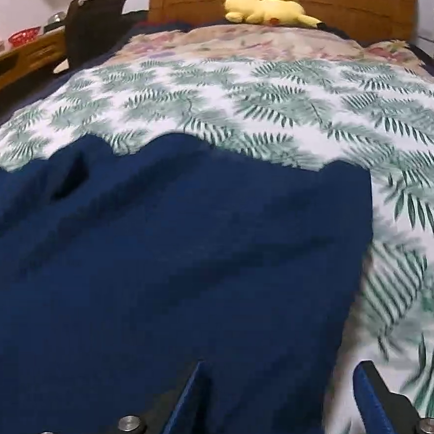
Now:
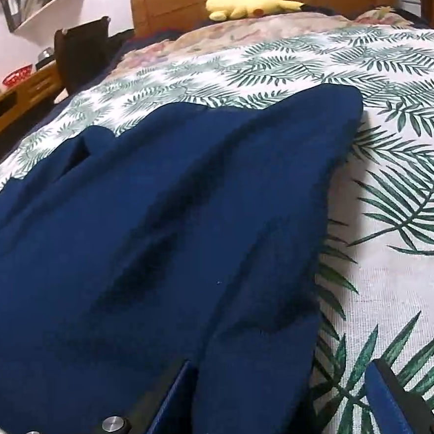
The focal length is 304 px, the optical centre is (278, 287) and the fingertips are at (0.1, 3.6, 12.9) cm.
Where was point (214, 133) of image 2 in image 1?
[217, 193]
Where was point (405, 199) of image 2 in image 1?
[388, 306]
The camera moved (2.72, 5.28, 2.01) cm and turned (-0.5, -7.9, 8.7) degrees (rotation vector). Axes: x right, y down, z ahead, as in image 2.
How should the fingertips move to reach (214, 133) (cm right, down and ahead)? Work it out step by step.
In image 1: (217, 193)
Lens distortion: too large to triangulate
Depth: about 23.0 cm
Right of the camera: about -5.4 cm
Down from the camera: about -13.0 cm
From the fingertips = (right, down, depth) - fingertips = (-5.4, -13.0, 23.0) - (0.1, 3.6, 12.9) = (-5.5, -16.6, 10.1) cm
Would closing now pinch that exact spot? no
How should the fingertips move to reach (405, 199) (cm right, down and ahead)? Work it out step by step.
In image 1: (388, 306)
Lens distortion: too large to triangulate
Depth: about 17.5 cm
Right of the camera: about 8.1 cm
Down from the camera: about -5.5 cm
From the fingertips = (right, down, depth) - fingertips = (8.1, -5.5, 17.5) - (0.1, 3.6, 12.9) = (8.0, -9.1, 4.6) cm
Would closing now pinch that exact spot? no
